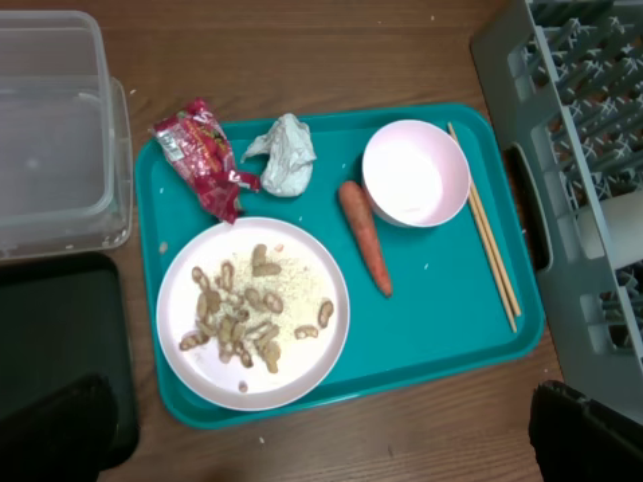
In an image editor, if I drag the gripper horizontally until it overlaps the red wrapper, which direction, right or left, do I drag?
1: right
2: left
2
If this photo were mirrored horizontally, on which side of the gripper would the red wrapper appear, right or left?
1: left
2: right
2
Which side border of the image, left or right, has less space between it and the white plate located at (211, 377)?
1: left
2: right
1
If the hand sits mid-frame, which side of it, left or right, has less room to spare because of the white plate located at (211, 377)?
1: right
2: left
2
